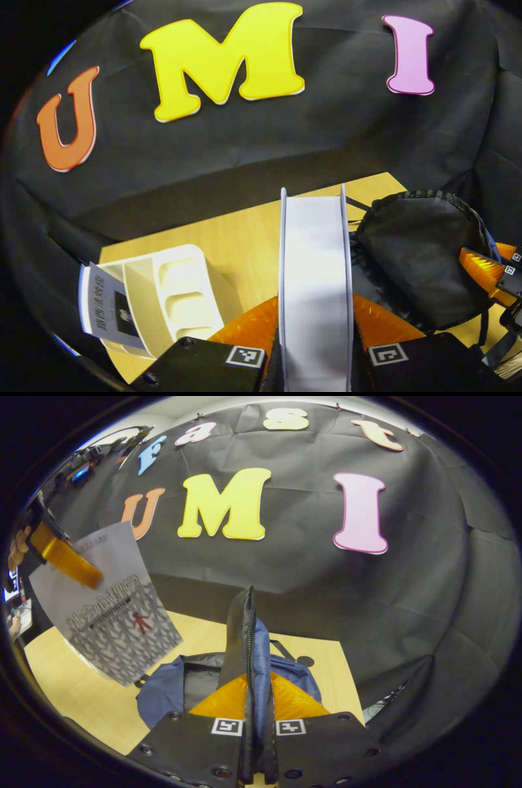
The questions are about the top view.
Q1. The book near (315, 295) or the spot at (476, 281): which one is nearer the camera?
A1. book near (315, 295)

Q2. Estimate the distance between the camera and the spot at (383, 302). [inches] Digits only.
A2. 12.3

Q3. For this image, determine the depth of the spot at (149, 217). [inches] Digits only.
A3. 22.8

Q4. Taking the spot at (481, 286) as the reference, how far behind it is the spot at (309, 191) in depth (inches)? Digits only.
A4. 20.5

